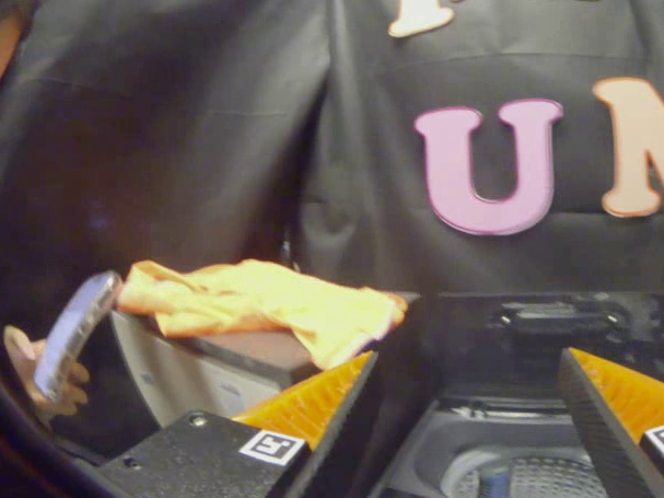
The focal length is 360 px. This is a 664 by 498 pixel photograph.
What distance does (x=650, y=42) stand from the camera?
370mm

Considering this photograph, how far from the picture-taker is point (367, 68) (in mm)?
795

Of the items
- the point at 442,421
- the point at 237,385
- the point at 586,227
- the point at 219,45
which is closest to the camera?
the point at 237,385

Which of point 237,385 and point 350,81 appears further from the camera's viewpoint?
point 350,81

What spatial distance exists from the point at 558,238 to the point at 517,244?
81 millimetres

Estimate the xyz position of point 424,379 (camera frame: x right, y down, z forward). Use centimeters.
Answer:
(12.2, 22.6, 49.6)

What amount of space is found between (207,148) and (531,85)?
0.66 metres

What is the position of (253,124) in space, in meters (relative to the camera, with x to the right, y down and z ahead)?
(-0.192, -0.295, 0.737)

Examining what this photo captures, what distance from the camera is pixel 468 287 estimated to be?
692 mm

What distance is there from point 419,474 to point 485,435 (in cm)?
12.8

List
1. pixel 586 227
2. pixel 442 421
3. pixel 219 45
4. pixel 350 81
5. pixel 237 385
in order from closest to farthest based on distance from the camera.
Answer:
pixel 237 385 → pixel 442 421 → pixel 586 227 → pixel 219 45 → pixel 350 81

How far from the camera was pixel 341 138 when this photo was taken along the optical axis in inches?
32.89

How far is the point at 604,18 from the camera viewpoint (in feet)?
1.38

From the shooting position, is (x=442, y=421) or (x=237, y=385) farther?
(x=442, y=421)

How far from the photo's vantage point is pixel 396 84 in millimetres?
742

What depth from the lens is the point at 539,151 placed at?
0.55 meters

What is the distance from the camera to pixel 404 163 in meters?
0.76

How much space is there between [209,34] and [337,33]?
389 mm

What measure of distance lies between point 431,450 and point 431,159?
2.034ft

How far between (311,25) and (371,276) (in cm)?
77.9

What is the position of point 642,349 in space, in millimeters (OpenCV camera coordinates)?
(372, 169, 314)

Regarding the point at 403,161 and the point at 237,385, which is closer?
the point at 237,385

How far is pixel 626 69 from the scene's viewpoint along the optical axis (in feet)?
1.36
